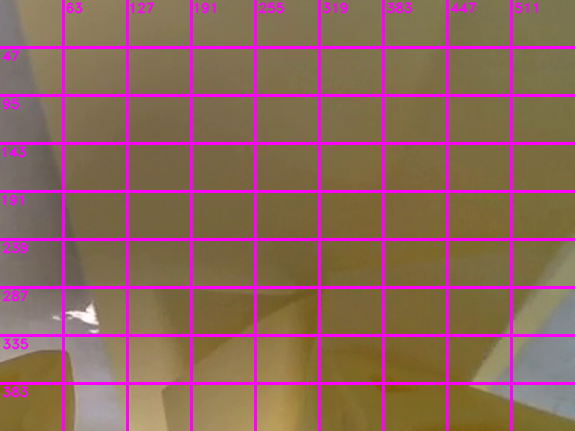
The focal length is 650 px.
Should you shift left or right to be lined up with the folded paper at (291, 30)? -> right
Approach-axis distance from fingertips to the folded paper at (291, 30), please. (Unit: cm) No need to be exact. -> 3
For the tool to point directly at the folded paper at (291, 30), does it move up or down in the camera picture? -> up
